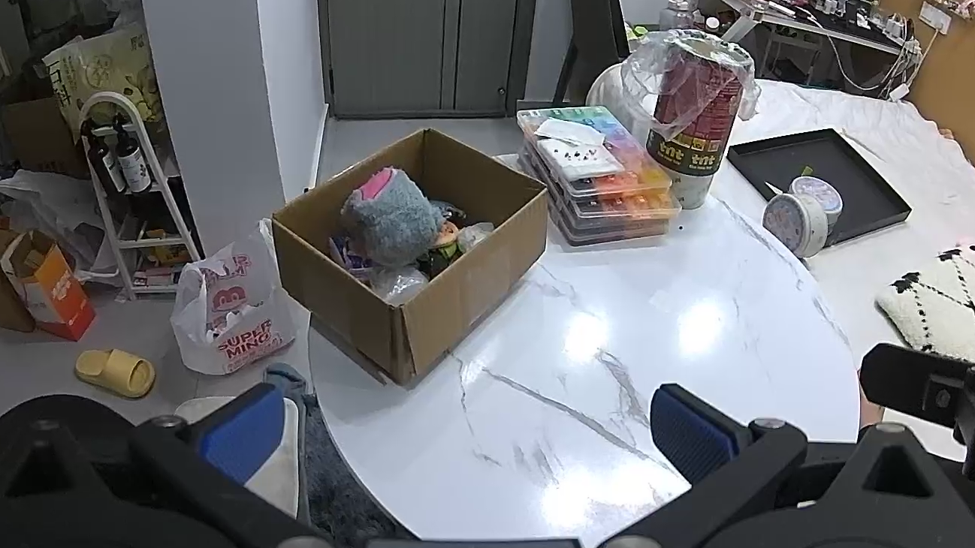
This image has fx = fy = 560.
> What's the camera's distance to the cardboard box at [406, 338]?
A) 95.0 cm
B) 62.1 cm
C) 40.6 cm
C) 40.6 cm
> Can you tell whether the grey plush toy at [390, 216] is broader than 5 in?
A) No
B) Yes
A) No
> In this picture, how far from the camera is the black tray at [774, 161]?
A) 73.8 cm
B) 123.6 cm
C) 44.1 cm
B) 123.6 cm
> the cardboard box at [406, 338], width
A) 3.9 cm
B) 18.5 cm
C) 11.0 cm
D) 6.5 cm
B) 18.5 cm
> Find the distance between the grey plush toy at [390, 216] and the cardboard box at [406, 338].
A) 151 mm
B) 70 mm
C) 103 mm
C) 103 mm
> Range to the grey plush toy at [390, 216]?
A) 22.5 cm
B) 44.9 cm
B) 44.9 cm
